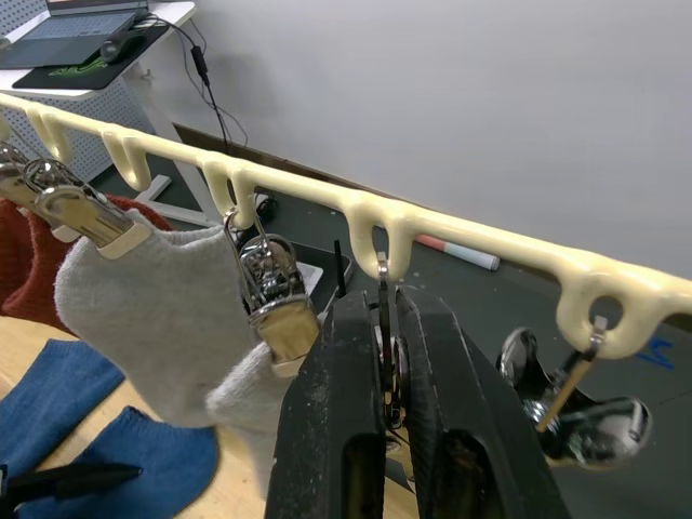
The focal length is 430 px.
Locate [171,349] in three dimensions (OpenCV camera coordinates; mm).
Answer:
(-85, 45, 205)

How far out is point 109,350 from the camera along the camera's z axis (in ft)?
0.610

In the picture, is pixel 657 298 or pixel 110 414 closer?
pixel 657 298

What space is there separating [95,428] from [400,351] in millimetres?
360

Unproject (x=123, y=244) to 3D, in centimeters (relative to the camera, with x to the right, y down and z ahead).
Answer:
(-8.6, -0.5, 16.3)

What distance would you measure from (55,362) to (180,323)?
0.257 metres

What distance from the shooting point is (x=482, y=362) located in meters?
0.069

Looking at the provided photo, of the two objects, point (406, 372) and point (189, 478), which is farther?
point (189, 478)

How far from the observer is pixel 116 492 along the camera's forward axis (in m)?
0.299

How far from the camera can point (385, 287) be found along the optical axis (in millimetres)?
98

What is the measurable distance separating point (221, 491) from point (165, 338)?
6.08 inches

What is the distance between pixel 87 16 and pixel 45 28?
0.107 metres

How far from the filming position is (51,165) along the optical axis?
148 millimetres

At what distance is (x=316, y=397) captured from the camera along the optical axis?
0.065 meters

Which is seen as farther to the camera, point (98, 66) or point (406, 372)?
point (98, 66)

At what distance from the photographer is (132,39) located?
892mm

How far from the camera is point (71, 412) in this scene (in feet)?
1.118

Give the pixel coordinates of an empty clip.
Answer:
(383, 324)
